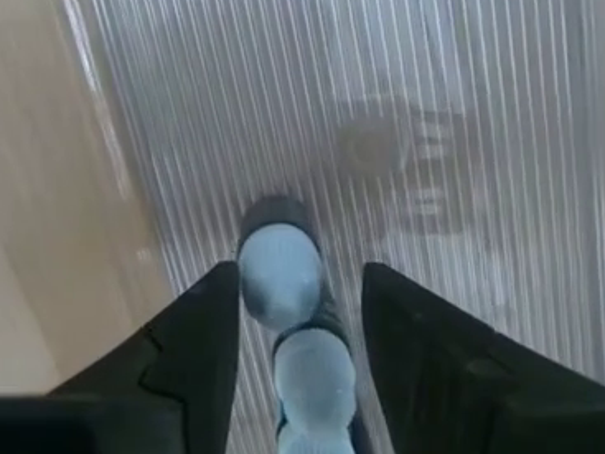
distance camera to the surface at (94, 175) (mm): 137
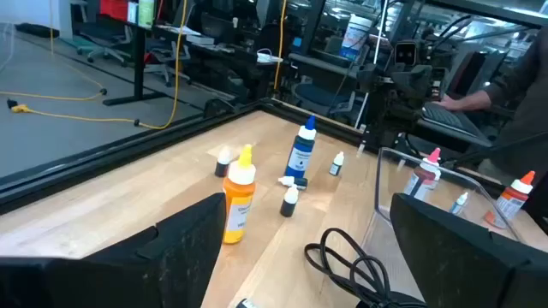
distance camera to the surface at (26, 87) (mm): 2391
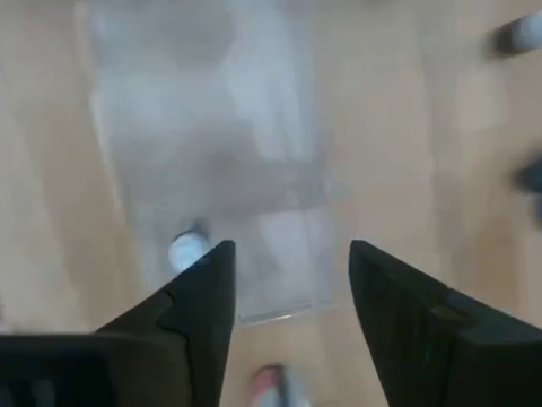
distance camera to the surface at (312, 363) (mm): 242
